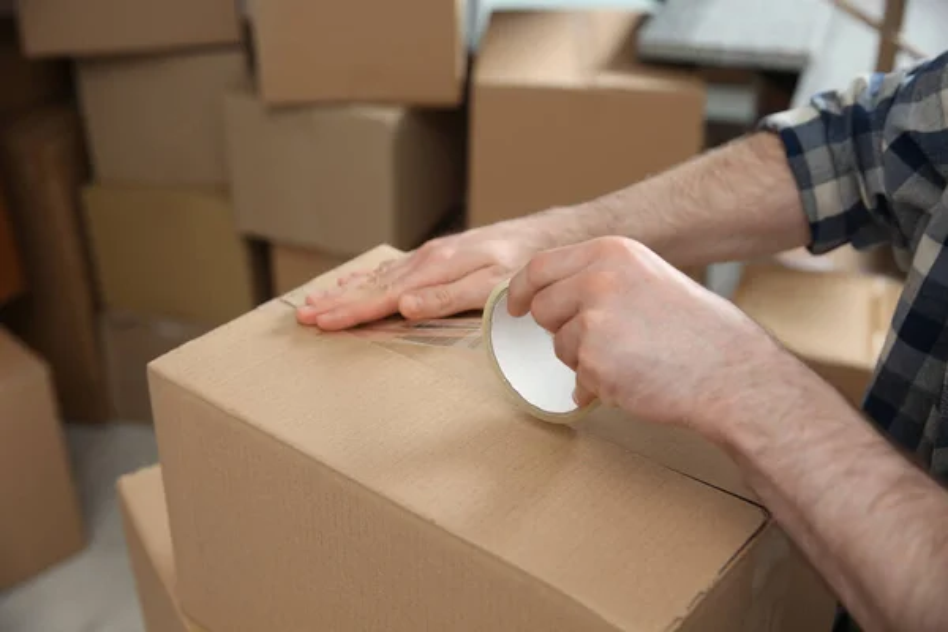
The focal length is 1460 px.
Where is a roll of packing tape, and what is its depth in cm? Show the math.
Position in the image: (530, 362)
Edge pixels: (487, 300), (569, 422)
Apparent size = sqrt((569 - 487)^2 + (422 - 300)^2) = 147 px
True size: about 9.7 cm
Distance = focal length * true size / apparent size = 1460 * 9.7 / 147 = 96.3 cm
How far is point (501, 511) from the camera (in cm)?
84.3
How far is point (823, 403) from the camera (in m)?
0.85
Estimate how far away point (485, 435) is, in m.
0.90
